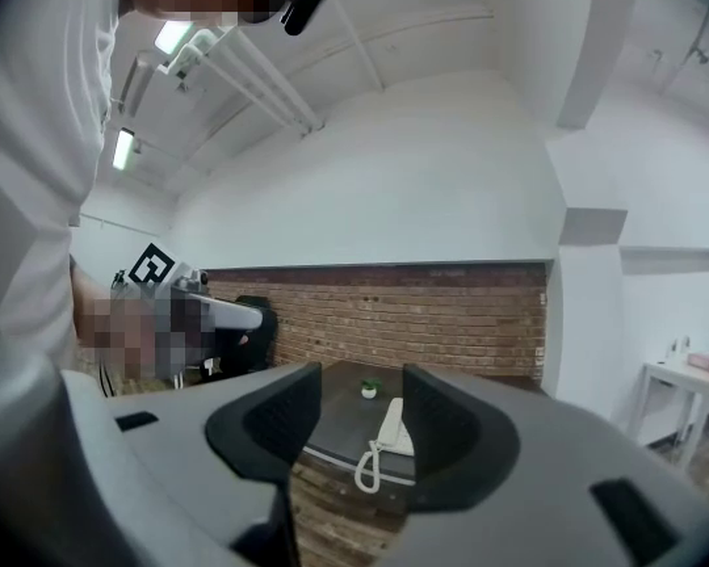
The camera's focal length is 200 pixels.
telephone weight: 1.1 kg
Operator: Looking at this photo, is the telephone seen at (394, 425) or the surface at (380, 397) farther from where the picture was taken?
Robot: surface at (380, 397)
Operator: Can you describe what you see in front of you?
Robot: Between my gripper's black-tipped jaws I see a dark table holding a corded telephone and a small potted plant, in a white-walled room with a brick lower wall, and someone on the left is holding a device with a black-and-white square marker.
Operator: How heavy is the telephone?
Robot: The telephone weighs 1.1 kg.
Operator: Give me the depth of the surface at (366, 285). (Unit: centimeters)
Robot: 137
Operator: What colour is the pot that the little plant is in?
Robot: The little plant's pot is white.
Operator: How far from the camera would you say the surface at (246, 173) is? (Unit: centimeters)
Robot: 205
